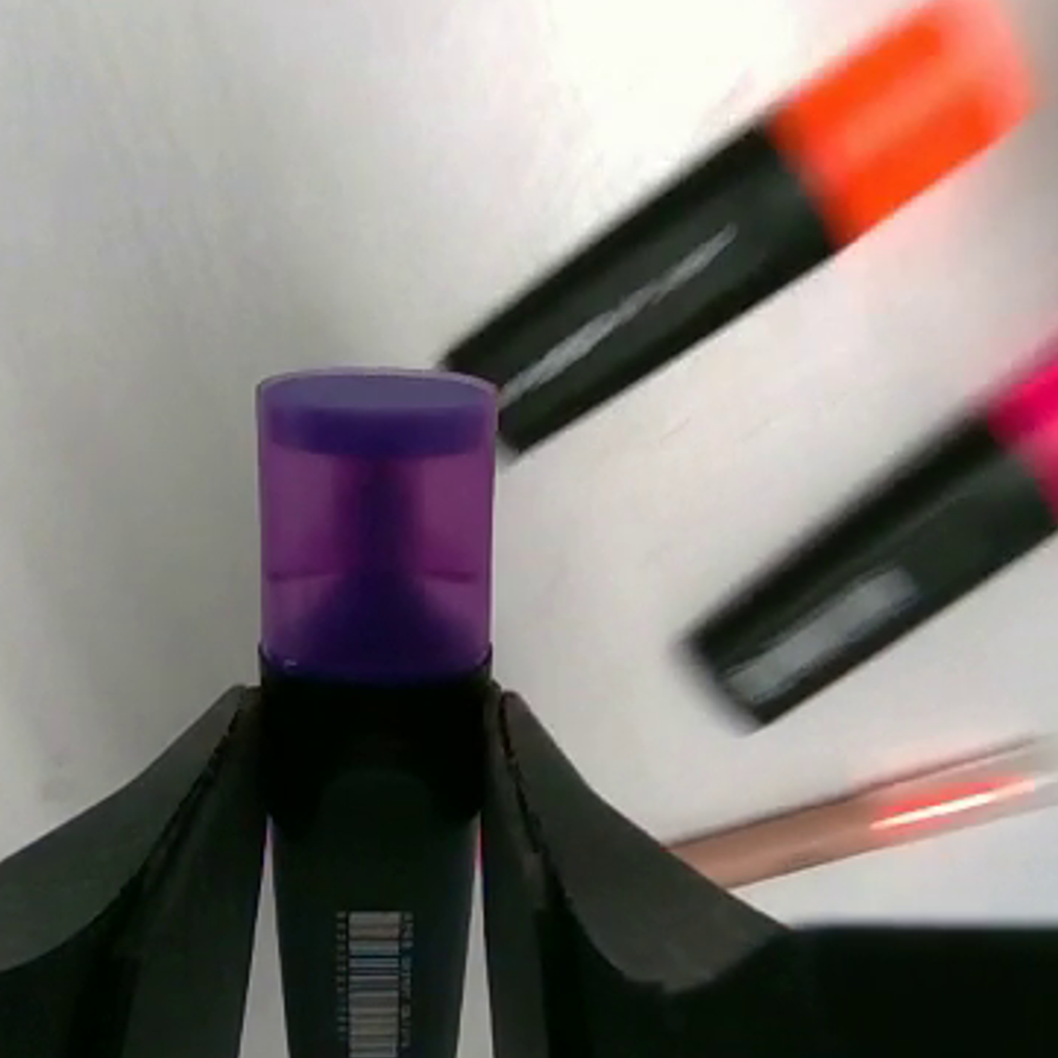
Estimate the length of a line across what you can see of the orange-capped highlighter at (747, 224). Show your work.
True span: about 2.5 cm
Edges: (704, 162), (788, 282)
Span in pixels = sqrt((788 - 704)^2 + (282 - 162)^2) = 146 px
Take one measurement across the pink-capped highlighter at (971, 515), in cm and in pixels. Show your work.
True span: about 2.6 cm
Edges: (923, 449), (1005, 563)
Span in pixels = sqrt((1005 - 923)^2 + (563 - 449)^2) = 140 px
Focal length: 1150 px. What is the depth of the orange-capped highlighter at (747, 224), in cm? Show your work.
Distance = focal length * true span / span in pixels = 1150 * 2.5 / 146 = 19.7 cm
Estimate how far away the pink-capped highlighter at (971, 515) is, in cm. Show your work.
Distance = focal length * true span / span in pixels = 1150 * 2.6 / 140 = 21.4 cm
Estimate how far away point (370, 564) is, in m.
0.12
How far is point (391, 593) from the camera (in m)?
0.12
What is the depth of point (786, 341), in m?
0.21
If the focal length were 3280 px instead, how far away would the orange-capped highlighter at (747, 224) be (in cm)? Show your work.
Distance = focal length * true span / span in pixels = 3280 * 2.5 / 146 = 56.2 cm
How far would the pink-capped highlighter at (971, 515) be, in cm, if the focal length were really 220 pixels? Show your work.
Distance = focal length * true span / span in pixels = 220 * 2.6 / 140 = 4.1 cm
